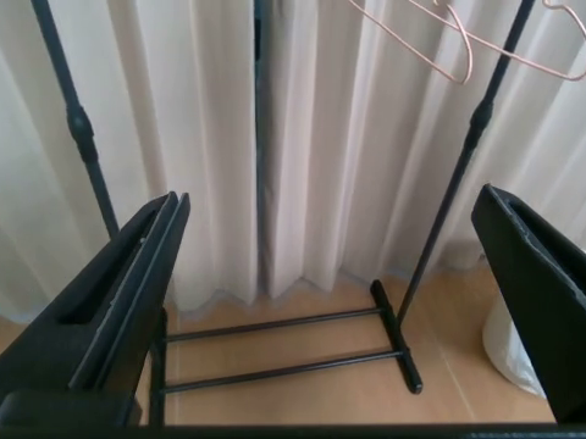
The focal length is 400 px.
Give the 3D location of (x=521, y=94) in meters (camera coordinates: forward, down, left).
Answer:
(1.033, -0.330, -0.603)

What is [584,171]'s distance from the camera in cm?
127.4

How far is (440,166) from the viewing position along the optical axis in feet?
3.882

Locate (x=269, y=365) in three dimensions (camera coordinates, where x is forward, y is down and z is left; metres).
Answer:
(1.244, 0.454, 0.074)

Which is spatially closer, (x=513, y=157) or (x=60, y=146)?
(x=60, y=146)

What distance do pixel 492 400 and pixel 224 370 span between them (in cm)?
82.3

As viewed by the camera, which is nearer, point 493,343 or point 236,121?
point 236,121

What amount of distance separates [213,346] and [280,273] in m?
0.317

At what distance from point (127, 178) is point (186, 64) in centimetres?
33.5

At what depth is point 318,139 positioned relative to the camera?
103.5cm

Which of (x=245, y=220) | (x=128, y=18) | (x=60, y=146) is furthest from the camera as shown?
(x=245, y=220)

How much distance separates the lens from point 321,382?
3.980 feet

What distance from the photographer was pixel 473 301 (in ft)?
4.786

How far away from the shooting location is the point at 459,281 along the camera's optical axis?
1.530 meters

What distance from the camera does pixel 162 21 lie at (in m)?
0.752

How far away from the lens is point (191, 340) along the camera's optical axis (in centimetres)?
129.5

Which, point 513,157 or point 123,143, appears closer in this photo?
point 123,143

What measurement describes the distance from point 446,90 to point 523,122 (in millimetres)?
253

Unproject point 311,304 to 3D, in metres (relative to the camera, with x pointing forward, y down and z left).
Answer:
(1.415, 0.300, -0.067)

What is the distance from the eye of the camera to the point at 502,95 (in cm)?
98.9

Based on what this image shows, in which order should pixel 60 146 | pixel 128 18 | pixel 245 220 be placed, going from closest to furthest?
pixel 128 18, pixel 60 146, pixel 245 220

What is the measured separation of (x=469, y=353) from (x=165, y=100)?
1190 millimetres

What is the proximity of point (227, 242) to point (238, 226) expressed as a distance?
98 mm
